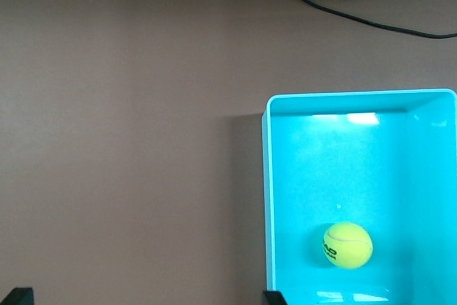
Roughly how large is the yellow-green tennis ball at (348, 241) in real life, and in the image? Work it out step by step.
True span ≈ 6.3 cm
Edge pixels: (348, 222), (348, 268)
Span in the image = 268 - 222 = 46 px
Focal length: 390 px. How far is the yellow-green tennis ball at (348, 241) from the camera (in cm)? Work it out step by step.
Distance from the camera = focal length · true span / span in the image = 390 · 6.3 / 46 = 53.4 cm
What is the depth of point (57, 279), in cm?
60.9
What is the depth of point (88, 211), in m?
0.609
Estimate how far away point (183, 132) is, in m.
0.603
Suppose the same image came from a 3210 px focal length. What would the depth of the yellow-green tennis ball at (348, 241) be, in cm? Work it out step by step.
Distance from the camera = focal length · true span / span in the image = 3210 · 6.3 / 46 = 439.6 cm
